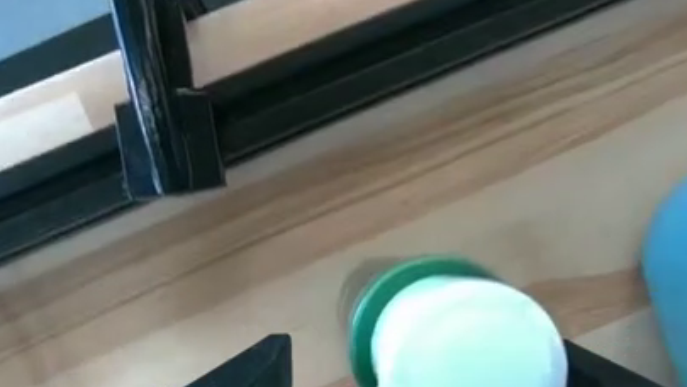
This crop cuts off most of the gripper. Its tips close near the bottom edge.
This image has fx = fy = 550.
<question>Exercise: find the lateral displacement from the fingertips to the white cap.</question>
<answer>Right 0.003 m</answer>
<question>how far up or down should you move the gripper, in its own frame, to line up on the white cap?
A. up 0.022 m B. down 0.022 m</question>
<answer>A</answer>
